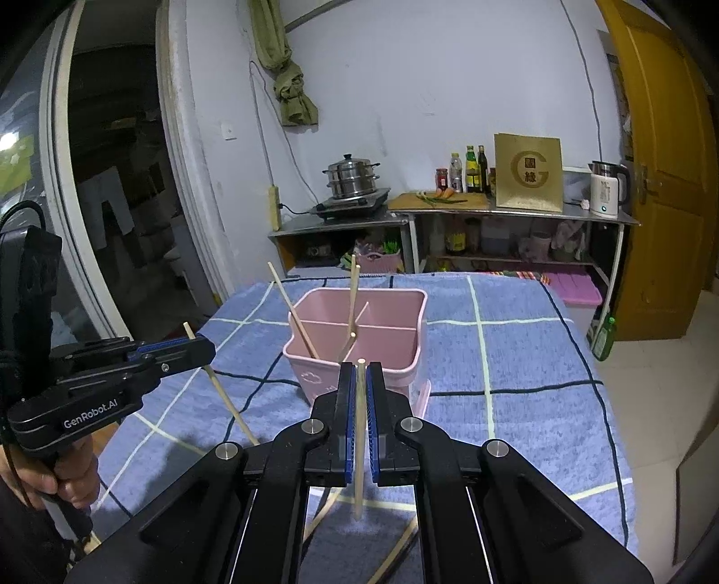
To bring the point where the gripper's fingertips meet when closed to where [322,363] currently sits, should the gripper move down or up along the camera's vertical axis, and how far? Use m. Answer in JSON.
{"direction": "down", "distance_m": 0.025}

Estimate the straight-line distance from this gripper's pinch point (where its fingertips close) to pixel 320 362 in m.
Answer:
0.150

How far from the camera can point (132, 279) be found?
2.554 metres

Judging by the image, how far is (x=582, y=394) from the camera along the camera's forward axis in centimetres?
25.5

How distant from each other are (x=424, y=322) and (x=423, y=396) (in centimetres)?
11.1

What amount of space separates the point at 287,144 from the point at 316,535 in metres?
1.745

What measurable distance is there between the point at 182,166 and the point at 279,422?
1.245m

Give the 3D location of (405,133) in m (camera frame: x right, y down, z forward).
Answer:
(0.269, -0.953, 1.340)

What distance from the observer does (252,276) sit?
1.351 metres

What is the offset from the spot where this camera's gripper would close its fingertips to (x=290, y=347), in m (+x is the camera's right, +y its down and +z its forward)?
(-0.078, 0.016, 0.180)

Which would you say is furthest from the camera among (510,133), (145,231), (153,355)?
(145,231)

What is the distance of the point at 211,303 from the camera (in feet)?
6.009

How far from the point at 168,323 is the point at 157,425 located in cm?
238.2

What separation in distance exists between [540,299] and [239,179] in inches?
51.75

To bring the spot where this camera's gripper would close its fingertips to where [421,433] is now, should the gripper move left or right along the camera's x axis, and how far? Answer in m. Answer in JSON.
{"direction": "right", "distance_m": 0.018}

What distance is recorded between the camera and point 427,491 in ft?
0.175

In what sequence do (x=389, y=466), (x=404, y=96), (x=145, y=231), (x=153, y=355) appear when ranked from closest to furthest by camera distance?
(x=389, y=466) < (x=153, y=355) < (x=404, y=96) < (x=145, y=231)

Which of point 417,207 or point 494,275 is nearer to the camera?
point 494,275

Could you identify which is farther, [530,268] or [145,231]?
[145,231]

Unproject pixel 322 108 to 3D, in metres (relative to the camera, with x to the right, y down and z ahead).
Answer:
(-0.217, -1.192, 1.400)

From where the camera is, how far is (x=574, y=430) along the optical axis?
221mm

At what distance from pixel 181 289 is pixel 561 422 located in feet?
11.632

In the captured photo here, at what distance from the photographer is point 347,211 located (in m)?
1.242

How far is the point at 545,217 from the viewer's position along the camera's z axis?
0.882m

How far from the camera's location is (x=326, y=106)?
1385 mm

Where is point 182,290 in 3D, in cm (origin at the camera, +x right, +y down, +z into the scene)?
(-208.9, -13.4, 283.1)

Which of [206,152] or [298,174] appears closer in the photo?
[206,152]
